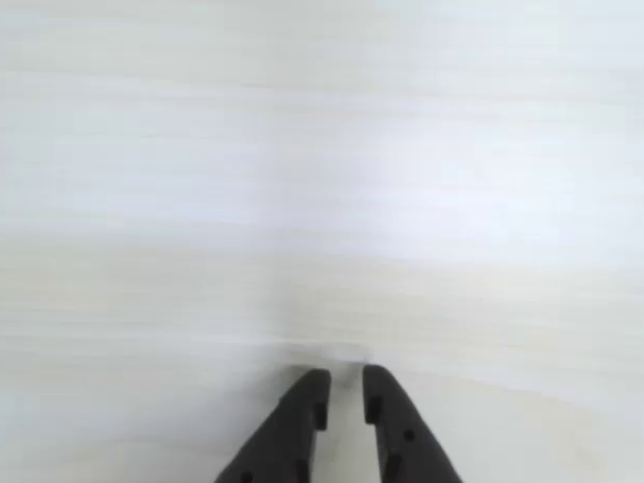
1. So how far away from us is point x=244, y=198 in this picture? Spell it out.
twelve centimetres
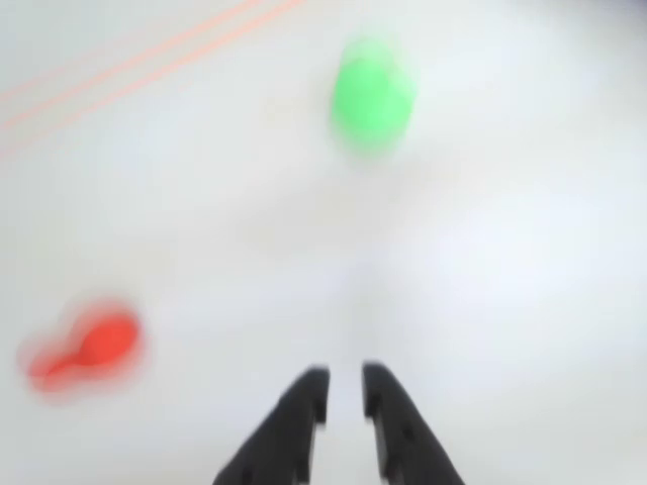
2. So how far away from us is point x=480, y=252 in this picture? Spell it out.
twenty-two centimetres
